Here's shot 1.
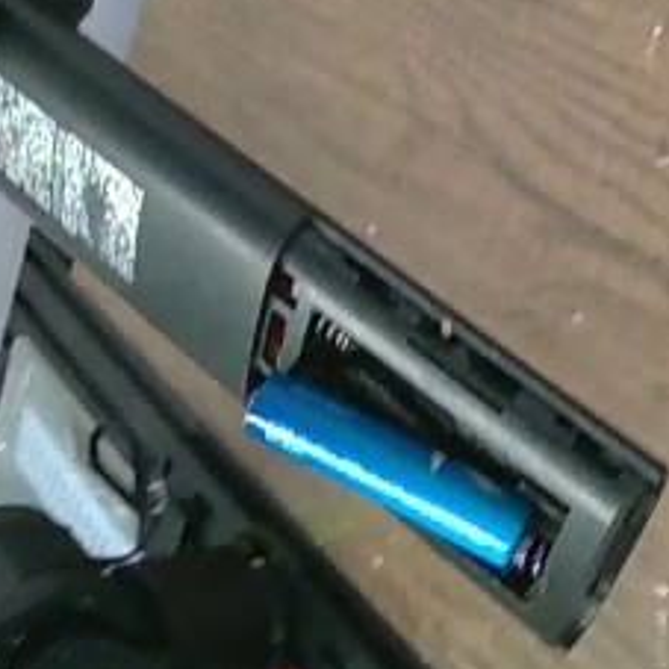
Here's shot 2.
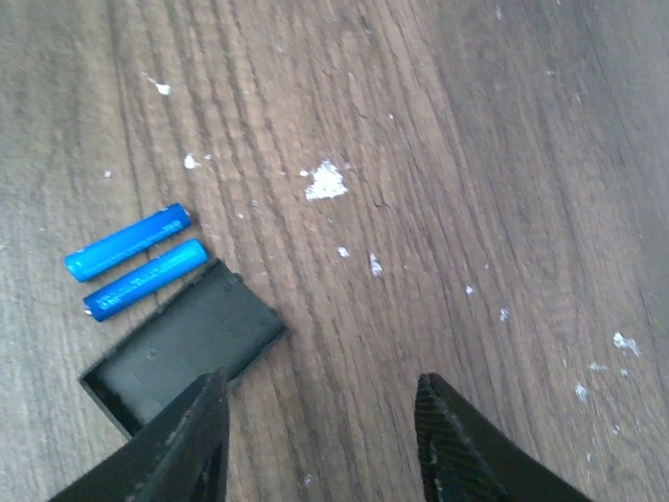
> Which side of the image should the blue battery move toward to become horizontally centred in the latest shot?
right
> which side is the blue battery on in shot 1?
right
